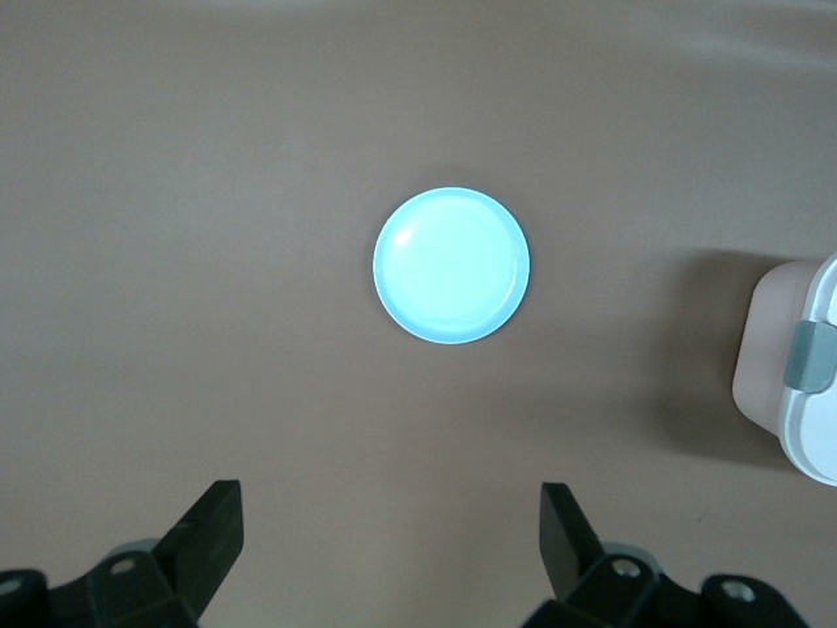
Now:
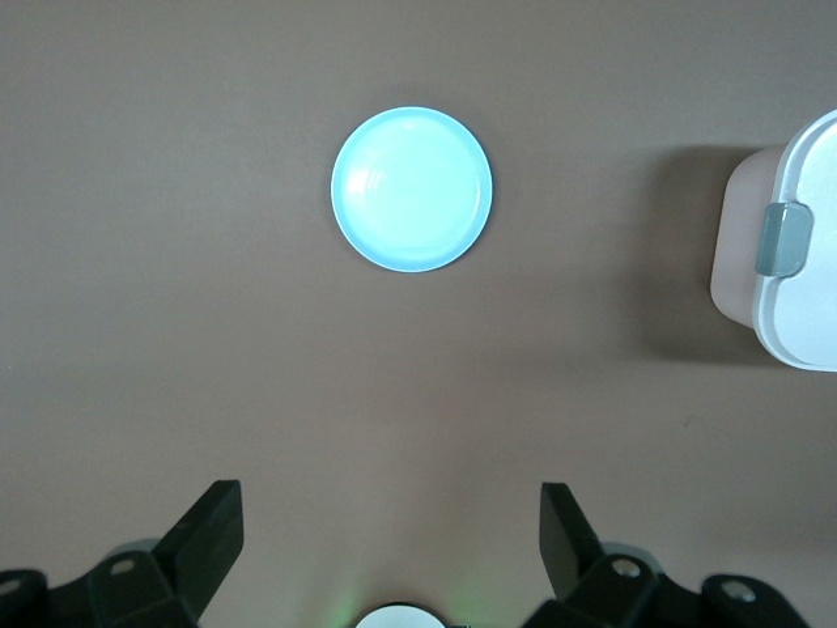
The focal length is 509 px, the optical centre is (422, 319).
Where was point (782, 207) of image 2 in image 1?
[813, 326]
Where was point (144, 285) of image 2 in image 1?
[179, 327]
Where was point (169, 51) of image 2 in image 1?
[237, 113]
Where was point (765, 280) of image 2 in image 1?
[793, 393]
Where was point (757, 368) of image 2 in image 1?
[775, 471]
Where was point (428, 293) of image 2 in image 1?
[455, 364]
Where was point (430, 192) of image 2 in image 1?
[469, 269]
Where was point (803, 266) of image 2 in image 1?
[831, 384]
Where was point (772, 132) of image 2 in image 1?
[800, 245]
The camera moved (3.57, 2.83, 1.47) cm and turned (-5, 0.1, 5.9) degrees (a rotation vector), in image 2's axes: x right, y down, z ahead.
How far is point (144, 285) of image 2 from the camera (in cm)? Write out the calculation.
In image 1: (179, 327)
Lens distortion: small
Without the rotation = (179, 327) rotated by (5, -0.1, -5.9) degrees = (178, 308)
Parallax in x = 178 - 144 = 34 px
Pixels from centre = 178 - 422 = -244 px
Depth = (focal length * move right - pixels from centre * move ahead) / parallax = (509 * 3.57 - (-244) * 1.47) / 34 = (1817.13 - (-358.68)) / 34 = 2175.81 / 34 = 64.0 cm
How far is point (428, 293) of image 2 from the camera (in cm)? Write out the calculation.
In image 1: (455, 364)
Lens distortion: small
Without the rotation = (455, 364) rotated by (5, -0.1, -5.9) degrees = (456, 316)
Parallax in x = 456 - 428 = 28 px
Pixels from centre = 456 - 422 = 34 px
Depth = (focal length * move right - pixels from centre * move ahead) / parallax = (509 * 3.57 - 34 * 1.47) / 28 = (1817.13 - 49.98) / 28 = 1767.15 / 28 = 63.1 cm
